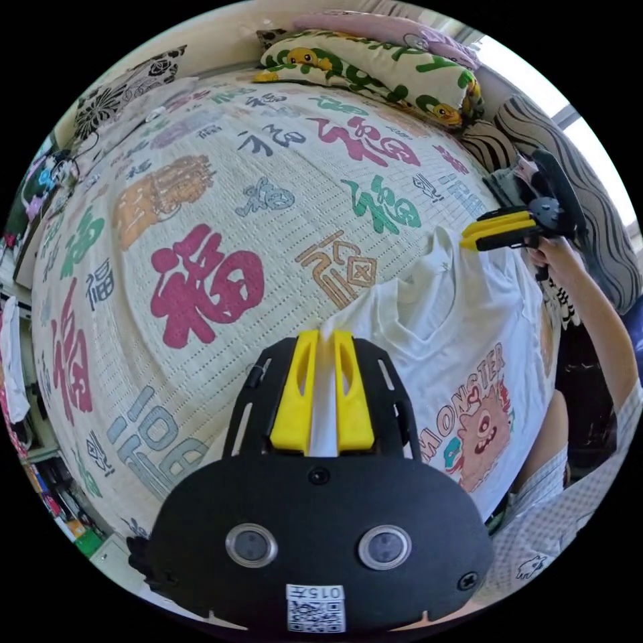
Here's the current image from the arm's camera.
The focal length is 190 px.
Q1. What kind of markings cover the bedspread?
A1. Colourful Chinese characters and drawings

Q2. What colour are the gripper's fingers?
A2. Bright yellow

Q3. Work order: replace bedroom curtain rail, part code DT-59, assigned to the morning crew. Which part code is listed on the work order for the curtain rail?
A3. DT-59

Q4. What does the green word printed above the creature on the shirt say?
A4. The word above the creature is reddish rather than green, and it reads MONSTER.

Q5. what's the real distance the white t-shirt @ (461, 348) to point (257, 215)
A5. 0.337 meters.

